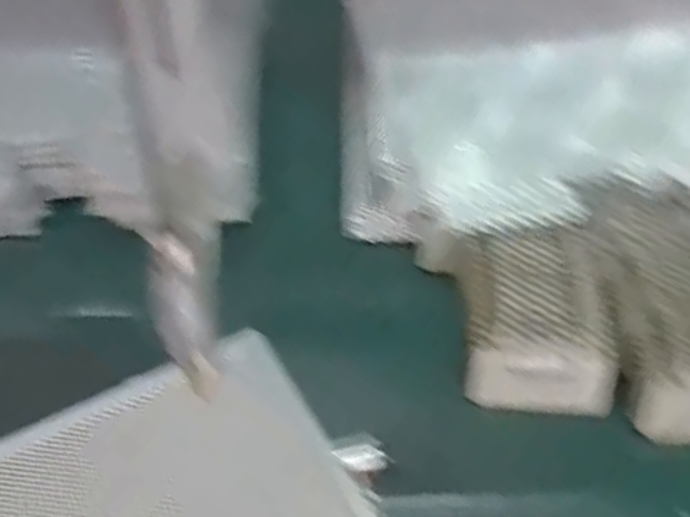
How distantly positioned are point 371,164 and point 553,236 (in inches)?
5.79

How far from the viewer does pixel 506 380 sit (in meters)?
0.59

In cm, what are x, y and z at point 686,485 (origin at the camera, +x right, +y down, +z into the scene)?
(28.8, 19.6, 75.1)

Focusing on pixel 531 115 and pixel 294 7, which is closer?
pixel 531 115

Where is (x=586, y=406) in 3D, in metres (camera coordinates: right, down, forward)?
(0.161, 0.102, 0.594)

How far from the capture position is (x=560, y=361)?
592 millimetres

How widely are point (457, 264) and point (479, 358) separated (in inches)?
4.04

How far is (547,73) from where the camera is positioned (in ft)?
2.32

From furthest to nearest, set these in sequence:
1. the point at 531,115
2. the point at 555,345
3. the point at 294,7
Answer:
the point at 294,7
the point at 531,115
the point at 555,345

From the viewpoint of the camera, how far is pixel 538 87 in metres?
0.70

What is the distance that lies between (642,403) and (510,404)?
0.272ft

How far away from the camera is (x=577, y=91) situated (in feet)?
2.30

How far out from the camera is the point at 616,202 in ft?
2.11

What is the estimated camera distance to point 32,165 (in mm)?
662

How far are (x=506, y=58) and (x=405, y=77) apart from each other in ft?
0.26

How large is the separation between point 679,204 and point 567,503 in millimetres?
371

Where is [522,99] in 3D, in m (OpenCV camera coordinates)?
(0.133, -0.118, 0.703)

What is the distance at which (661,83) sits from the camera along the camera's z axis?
69.4 cm

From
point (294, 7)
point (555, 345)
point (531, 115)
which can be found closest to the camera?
point (555, 345)

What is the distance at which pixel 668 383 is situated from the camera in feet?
1.89

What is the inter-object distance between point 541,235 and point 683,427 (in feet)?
0.52
